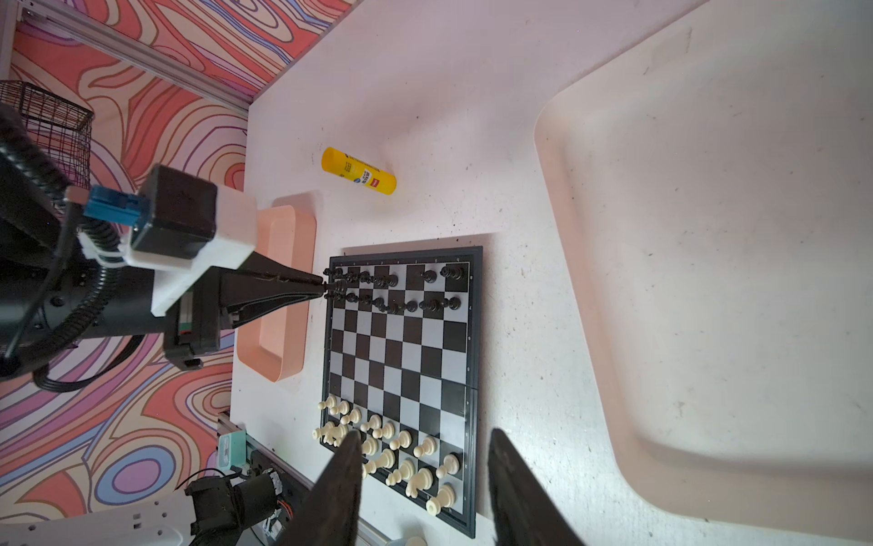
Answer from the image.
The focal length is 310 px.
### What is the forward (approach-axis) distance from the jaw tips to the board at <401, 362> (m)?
0.204

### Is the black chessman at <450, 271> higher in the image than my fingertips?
yes

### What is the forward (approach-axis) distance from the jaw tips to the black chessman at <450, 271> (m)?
0.213

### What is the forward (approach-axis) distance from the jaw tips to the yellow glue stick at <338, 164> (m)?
0.289

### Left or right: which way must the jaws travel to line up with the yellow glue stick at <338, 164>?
left

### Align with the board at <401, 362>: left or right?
left

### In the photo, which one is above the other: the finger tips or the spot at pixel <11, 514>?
the finger tips

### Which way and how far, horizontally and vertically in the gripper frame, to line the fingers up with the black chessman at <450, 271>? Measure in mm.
33 right, then 51 down

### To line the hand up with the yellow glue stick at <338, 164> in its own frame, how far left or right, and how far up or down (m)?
0.087 left, then 0.036 up

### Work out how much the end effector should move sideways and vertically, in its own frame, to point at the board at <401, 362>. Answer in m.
0.019 left, then 0.153 down

